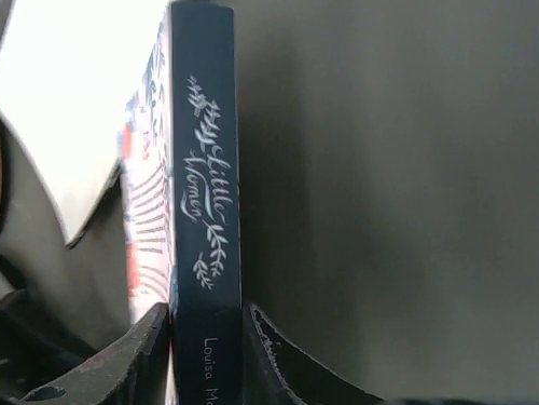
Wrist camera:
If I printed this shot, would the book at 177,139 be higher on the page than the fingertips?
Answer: Yes.
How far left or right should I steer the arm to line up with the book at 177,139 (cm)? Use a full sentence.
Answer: To line the gripper up with the book at 177,139, it needs to move 0.7 cm left.
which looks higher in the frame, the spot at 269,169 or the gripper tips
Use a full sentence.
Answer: The spot at 269,169 is higher in the frame.
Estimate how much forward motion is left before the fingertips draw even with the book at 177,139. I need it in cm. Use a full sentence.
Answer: Depth-wise, along the approach, the book at 177,139 lies in front of the fingers by 2.0 cm.
